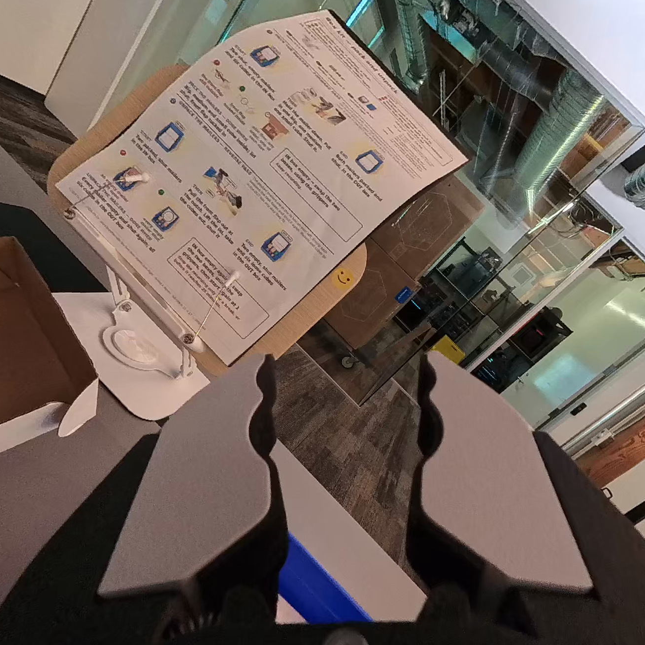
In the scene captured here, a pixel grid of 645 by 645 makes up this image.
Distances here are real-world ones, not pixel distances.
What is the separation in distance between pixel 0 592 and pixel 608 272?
4719 mm

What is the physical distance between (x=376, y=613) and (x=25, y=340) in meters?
0.520

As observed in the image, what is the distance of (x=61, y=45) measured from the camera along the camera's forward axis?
10.393 feet

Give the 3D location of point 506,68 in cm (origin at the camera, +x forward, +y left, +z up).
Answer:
(391.8, -173.0, 227.1)

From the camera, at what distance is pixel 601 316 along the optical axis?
4058mm

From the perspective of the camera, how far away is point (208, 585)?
60 millimetres

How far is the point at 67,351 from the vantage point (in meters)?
0.332

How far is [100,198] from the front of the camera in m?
0.496

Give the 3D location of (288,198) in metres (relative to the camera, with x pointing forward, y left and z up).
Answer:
(0.486, 0.034, 0.134)

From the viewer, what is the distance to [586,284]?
4.284 meters

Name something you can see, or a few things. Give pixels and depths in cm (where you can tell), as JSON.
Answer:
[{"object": "white stand", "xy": [185, 389]}, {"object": "grey tabletop", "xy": [5, 544], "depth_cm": 31.0}]

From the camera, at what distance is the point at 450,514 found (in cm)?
6.7

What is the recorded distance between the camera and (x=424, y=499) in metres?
0.070
